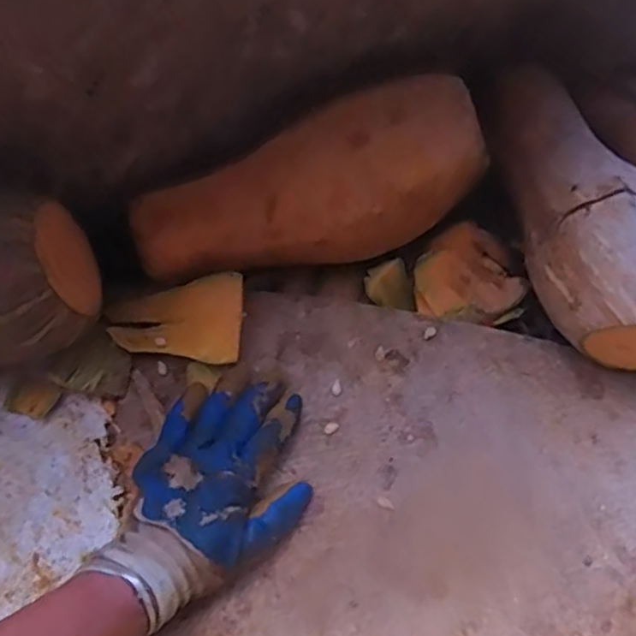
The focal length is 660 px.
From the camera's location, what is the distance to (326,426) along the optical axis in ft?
1.601

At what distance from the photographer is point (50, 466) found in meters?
0.478

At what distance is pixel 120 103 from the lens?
478 mm

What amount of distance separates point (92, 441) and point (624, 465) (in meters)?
0.386

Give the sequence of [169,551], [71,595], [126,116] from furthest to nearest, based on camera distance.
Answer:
[126,116]
[169,551]
[71,595]

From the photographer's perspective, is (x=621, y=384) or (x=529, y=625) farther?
(x=621, y=384)

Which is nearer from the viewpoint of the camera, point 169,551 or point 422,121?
point 169,551

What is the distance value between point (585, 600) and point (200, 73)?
1.492ft

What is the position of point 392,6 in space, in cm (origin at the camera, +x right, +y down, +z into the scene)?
(5.7, -23.8, 50.5)

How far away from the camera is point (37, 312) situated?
441 mm

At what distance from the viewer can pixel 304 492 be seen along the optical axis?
0.460 metres

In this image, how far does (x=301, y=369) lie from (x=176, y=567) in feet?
0.561

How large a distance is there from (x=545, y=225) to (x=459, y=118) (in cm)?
11.1

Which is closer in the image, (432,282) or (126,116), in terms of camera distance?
(126,116)

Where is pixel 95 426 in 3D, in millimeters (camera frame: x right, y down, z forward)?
(-165, 81, 491)

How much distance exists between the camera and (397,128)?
50.7 cm

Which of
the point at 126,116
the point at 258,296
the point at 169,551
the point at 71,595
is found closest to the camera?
the point at 71,595

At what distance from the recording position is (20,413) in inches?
19.51

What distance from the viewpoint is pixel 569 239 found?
18.35 inches

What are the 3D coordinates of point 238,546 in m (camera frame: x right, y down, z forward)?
(-0.051, 0.146, 0.419)

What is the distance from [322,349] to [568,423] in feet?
0.631

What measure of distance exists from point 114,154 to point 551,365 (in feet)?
1.232

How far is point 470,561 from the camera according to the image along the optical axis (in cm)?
44.1
